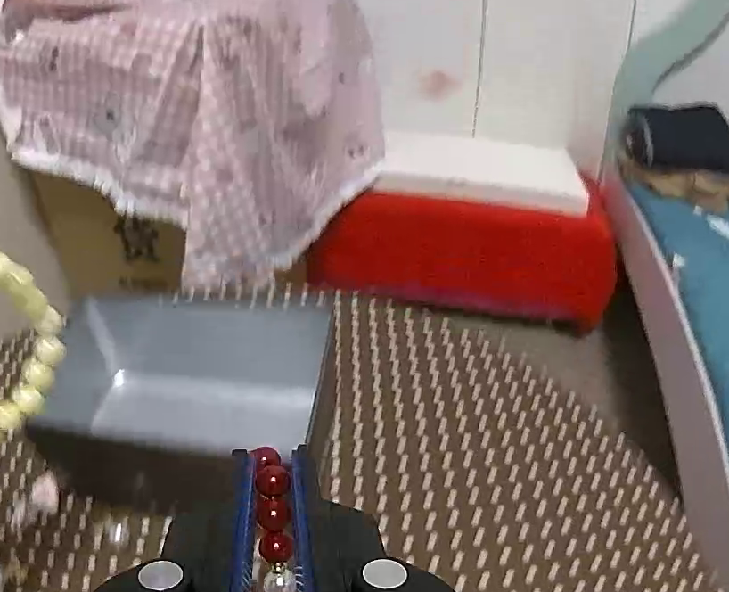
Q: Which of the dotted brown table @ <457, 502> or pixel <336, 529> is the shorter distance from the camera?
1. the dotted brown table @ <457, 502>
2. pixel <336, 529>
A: 2
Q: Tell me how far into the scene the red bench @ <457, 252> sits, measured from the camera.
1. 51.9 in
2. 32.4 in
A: 1
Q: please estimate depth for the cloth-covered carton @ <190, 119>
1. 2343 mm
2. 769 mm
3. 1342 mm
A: 2
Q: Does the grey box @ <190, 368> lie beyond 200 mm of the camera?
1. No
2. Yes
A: 2
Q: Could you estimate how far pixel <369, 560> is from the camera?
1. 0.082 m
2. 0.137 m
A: 1
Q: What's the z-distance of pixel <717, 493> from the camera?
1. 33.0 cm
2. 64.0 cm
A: 2
